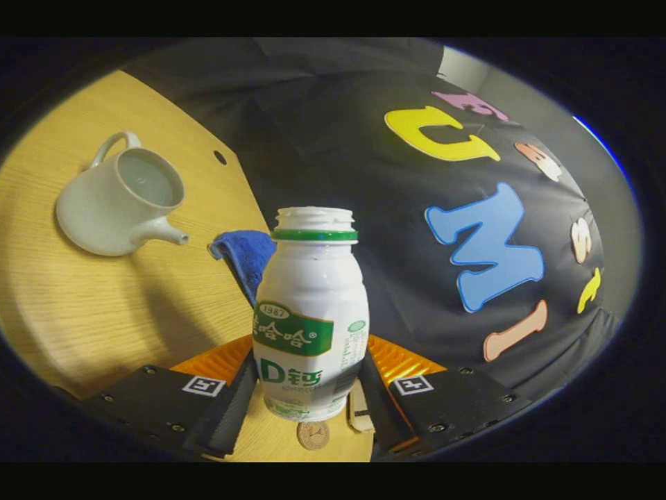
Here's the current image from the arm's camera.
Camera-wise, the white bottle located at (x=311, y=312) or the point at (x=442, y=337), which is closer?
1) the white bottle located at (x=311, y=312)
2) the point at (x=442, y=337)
1) the white bottle located at (x=311, y=312)
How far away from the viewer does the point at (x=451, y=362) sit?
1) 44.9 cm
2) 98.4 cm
1) 44.9 cm
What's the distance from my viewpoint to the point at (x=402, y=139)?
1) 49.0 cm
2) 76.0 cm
1) 49.0 cm
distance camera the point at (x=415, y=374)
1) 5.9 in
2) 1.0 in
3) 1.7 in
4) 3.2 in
4) 3.2 in
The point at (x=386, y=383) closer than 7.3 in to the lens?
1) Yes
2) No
1) Yes
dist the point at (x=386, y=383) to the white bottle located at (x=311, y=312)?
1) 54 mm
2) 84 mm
1) 54 mm
